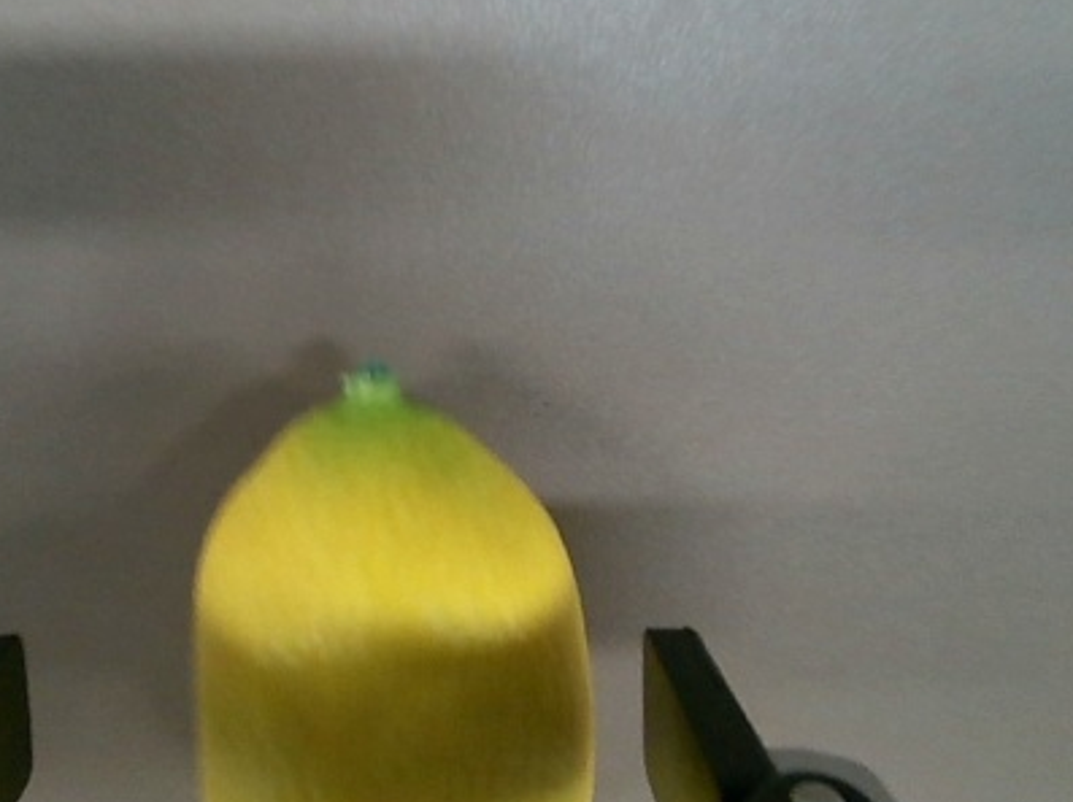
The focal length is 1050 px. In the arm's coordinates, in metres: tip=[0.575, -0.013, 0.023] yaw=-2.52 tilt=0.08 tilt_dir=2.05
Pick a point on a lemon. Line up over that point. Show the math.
Lemon: pixel (390, 630)
Where the gripper would land: (337, 643)
Gap right in the picture ≈ 0.009 m
Gap up in the picture ≈ 0.018 m
Picture right, in the arm's axes = (cos(yaw), sin(yaw)) = (cos(-2.52), sin(-2.52)) = (-0.813, -0.582)
Picture up, in the arm's axes = (-sin(yaw), cos(yaw)) = (0.582, -0.813)
Move = gap right × picture right + gap up × picture up = 0.009 × (-0.813, -0.582) + 0.018 × (0.582, -0.813) = (0.003, -0.020) m
Target = tip + move = (0.575, -0.013) + (0.003, -0.020) = (0.578, -0.033) m
Length of the move = √(0.003² + (-0.020)²) = 0.02022 m
Lined up before moving (within 0.02 m)? 0.02022 ≥ 0.02, so no
